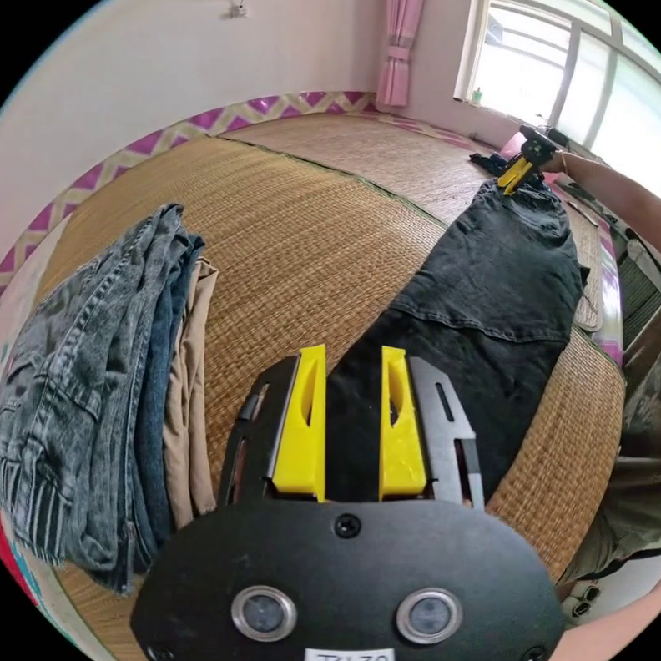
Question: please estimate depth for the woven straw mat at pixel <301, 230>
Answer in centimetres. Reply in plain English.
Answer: It's 59.9cm away.

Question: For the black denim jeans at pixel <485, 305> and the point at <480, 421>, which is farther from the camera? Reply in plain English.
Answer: the black denim jeans at pixel <485, 305>

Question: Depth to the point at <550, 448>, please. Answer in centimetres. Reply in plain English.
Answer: The depth is 26.2cm.

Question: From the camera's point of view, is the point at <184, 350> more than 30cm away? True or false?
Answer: True.

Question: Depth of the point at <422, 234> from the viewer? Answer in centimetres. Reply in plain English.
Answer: That's 59.0cm.

